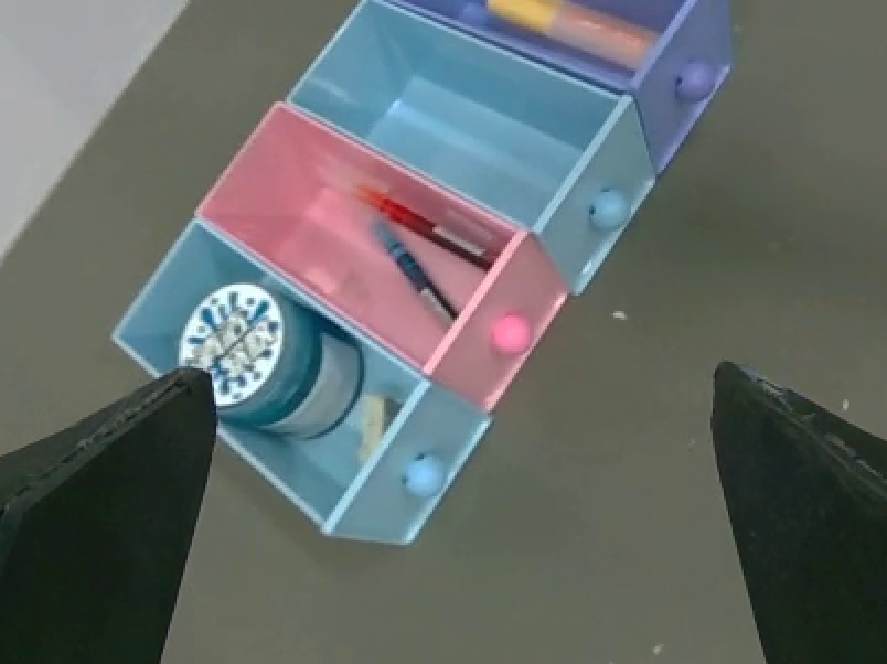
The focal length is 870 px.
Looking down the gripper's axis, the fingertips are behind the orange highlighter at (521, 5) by 35 cm.
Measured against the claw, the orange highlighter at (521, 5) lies right.
